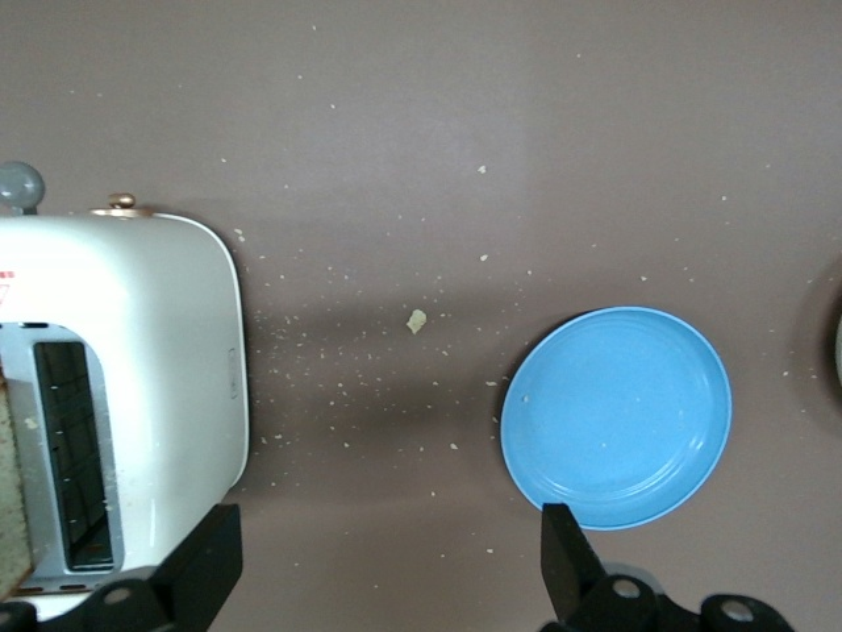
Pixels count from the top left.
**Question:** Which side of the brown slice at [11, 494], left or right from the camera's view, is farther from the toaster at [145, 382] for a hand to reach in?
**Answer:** left

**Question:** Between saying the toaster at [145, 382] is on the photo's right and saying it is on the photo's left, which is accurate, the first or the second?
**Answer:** the second

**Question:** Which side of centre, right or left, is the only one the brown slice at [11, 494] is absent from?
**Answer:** right

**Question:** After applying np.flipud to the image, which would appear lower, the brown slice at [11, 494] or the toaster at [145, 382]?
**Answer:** the toaster

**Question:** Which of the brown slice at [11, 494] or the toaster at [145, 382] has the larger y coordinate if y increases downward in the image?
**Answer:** the brown slice

